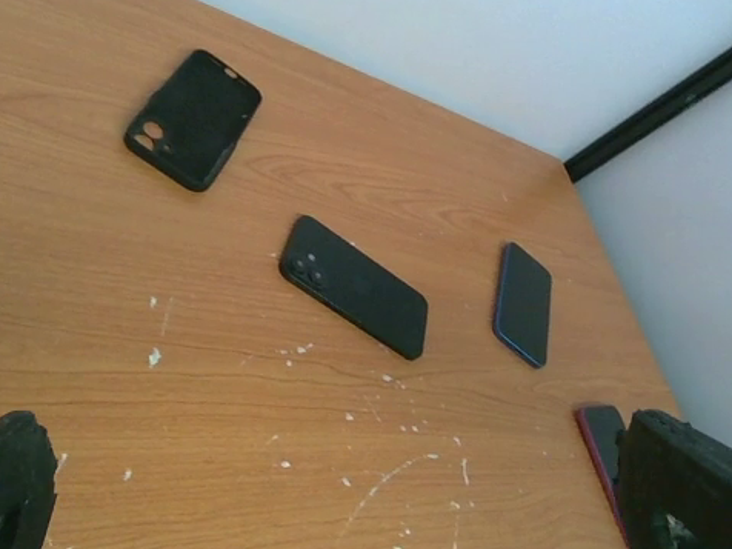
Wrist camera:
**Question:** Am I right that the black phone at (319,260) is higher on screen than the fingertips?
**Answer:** yes

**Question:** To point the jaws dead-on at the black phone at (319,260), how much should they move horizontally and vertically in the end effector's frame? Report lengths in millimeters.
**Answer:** 11mm left, 159mm down

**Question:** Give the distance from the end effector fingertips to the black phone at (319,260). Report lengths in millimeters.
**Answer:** around 399mm

